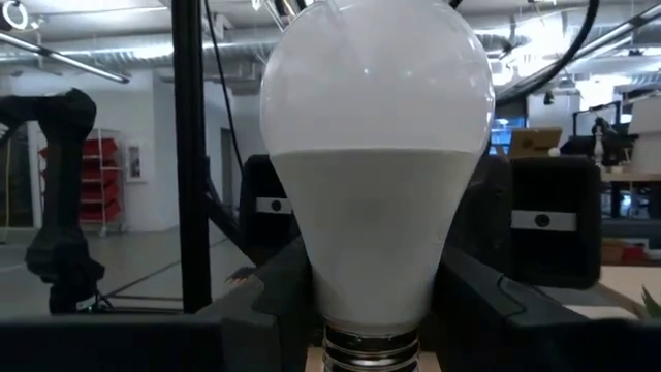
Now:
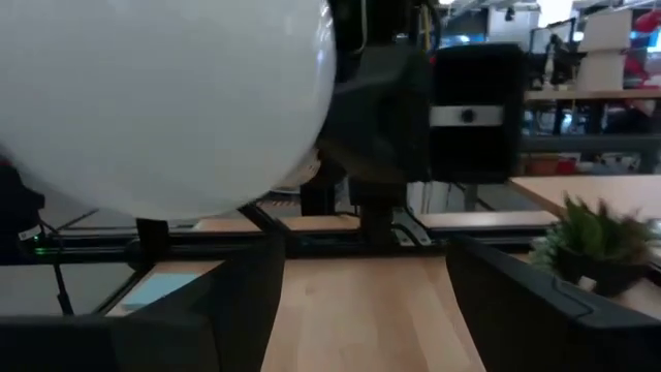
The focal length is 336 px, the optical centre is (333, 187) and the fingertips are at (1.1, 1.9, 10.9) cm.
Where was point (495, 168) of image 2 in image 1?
[575, 273]
